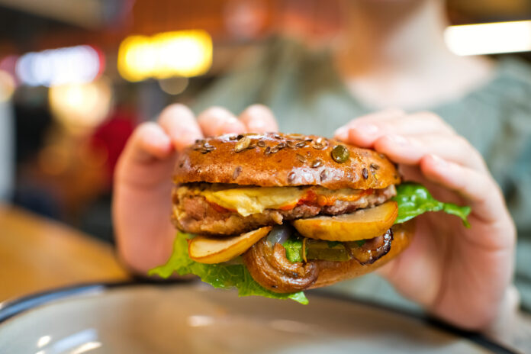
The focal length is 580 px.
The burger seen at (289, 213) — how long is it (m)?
Roughly 0.134 metres at its longest.

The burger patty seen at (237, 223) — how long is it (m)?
Roughly 0.104 metres at its longest.

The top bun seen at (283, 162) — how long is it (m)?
Roughly 0.097 metres at its longest.

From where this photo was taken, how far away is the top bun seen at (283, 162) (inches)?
About 10.0 inches.

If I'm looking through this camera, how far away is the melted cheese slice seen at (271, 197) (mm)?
Somewhere near 256 millimetres.

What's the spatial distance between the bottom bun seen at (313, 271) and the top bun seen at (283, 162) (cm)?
Looks like 5.1 centimetres.

